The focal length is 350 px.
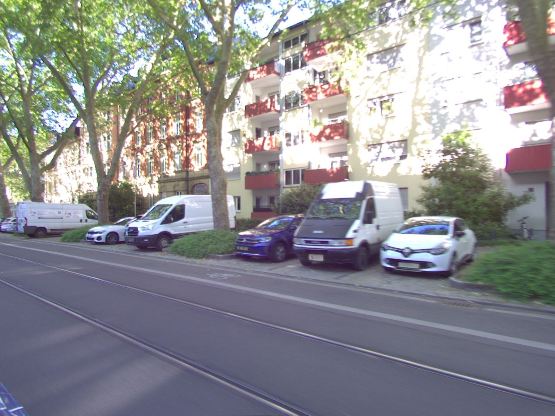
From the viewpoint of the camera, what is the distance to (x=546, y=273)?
6.56m

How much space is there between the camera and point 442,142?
16730 millimetres

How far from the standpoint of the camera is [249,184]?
2689 centimetres

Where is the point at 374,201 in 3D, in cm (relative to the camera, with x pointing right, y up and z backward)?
(287, 18, -1045)

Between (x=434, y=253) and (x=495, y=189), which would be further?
(x=495, y=189)

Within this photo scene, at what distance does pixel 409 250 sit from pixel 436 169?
9.23 m

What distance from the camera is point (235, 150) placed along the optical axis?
94.7ft

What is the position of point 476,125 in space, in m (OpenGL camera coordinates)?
(10.15, 4.08, -18.13)

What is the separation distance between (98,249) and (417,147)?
17.7 m

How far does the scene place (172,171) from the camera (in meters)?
34.1

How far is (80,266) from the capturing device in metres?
9.89

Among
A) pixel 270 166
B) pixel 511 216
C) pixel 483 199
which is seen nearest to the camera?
pixel 483 199

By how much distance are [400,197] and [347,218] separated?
3.91m

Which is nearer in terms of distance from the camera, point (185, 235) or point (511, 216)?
point (185, 235)

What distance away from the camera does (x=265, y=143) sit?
25.9m

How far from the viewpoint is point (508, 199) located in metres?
15.6

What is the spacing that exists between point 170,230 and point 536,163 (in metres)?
16.2

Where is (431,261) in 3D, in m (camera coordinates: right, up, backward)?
(3.57, -1.21, -8.23)

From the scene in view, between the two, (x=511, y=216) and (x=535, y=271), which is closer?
(x=535, y=271)

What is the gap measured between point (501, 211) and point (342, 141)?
1020 centimetres

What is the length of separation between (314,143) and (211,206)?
9737 mm

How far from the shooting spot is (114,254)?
46.2 feet

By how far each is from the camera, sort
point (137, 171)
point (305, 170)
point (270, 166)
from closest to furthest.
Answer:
point (305, 170)
point (270, 166)
point (137, 171)
